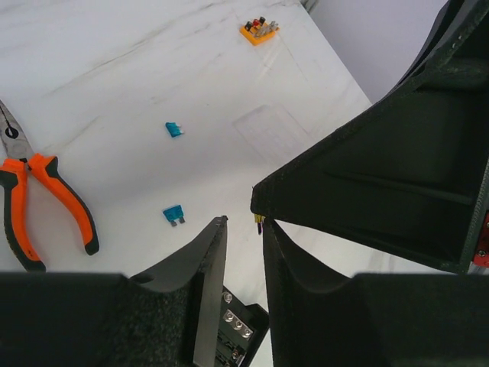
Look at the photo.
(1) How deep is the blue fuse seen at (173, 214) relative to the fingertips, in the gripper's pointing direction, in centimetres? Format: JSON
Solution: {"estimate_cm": 8.4}
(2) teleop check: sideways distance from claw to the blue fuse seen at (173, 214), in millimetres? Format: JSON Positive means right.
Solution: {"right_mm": -63}
